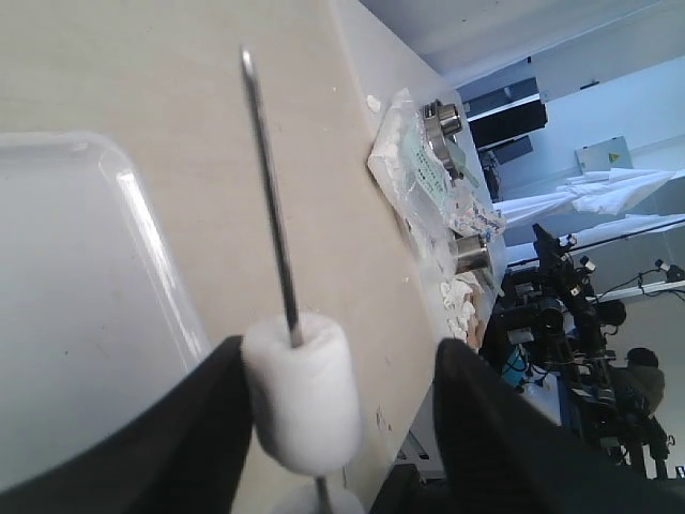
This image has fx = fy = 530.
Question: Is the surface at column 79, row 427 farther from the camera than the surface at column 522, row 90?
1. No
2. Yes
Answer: 1

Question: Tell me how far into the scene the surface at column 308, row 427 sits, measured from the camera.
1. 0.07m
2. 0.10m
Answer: 2

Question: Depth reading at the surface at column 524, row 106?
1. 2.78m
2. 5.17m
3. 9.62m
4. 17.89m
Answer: 2

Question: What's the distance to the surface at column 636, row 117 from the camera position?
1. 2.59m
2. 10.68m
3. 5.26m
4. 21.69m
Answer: 3

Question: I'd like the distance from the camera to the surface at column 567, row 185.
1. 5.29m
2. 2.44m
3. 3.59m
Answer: 3

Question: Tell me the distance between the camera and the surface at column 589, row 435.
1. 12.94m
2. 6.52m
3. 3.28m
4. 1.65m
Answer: 4

